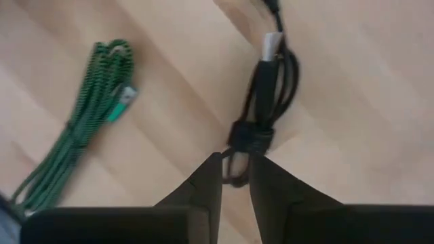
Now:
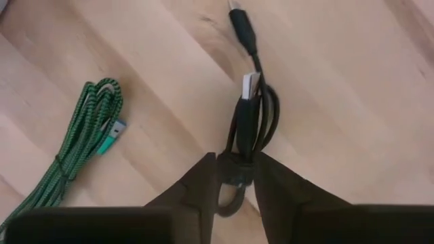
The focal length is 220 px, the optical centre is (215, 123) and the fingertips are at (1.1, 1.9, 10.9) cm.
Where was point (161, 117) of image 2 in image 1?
[173, 84]
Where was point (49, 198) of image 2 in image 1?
[61, 164]
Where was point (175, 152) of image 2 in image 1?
[188, 121]
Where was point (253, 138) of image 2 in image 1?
[271, 104]
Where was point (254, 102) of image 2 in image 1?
[274, 64]
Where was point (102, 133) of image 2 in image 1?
[112, 98]
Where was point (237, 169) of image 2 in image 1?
[252, 137]
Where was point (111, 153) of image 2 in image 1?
[122, 121]
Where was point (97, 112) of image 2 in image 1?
[108, 76]
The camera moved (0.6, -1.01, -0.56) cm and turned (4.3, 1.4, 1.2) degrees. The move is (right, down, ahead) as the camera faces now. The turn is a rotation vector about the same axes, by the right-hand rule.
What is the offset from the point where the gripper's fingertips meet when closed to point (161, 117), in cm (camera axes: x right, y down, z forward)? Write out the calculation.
In image 1: (173, 84)
Lens distortion: small
With the camera's turn undone = (173, 84) rotated by (-4.3, -1.4, -1.2) degrees = (167, 102)
Parallax in y = 102 - 117 = -15 px
Pixels from centre = 102 - 123 = -21 px
Depth = (focal length * move down - pixels from centre * move ahead) / parallax = (220 * (-1.01) - (-21) * (-0.56)) / (-15) = (-222.2 - 11.76) / (-15) = -233.96 / (-15) = 15.6 cm
Right of the camera = (x - centre x) * depth / focal length = (161 - 215) * 15.6 / 220 = -3.8 cm
Down from the camera = (y - centre y) * depth / focal length = (117 - 123) * 15.6 / 220 = -0.4 cm
From the fingertips = (right, down, depth) - fingertips = (-3.8, -0.4, 15.6) - (1.1, 1.9, 10.9) = (-4.9, -2.3, 4.7) cm
If I closed now, would that point be between the fingertips? no
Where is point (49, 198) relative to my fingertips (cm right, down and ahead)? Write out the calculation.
In image 1: (61, 164)
Lens distortion: small
With the camera's turn undone = (61, 164) rotated by (-4.3, -1.4, -1.2) degrees = (51, 186)
Parallax in y = 186 - 198 = -12 px
Pixels from centre = 186 - 123 = 63 px
Depth = (focal length * move down - pixels from centre * move ahead) / parallax = (220 * (-1.01) - 63 * (-0.56)) / (-12) = (-222.2 - (-35.28)) / (-12) = -186.92 / (-12) = 15.6 cm
Right of the camera: about -12.0 cm
Down from the camera: about 5.4 cm
From the fingertips = (right, down, depth) - fingertips = (-12.0, 5.4, 15.6) - (1.1, 1.9, 10.9) = (-13.1, 3.5, 4.7) cm
If I closed now, would that point be between the fingertips? no
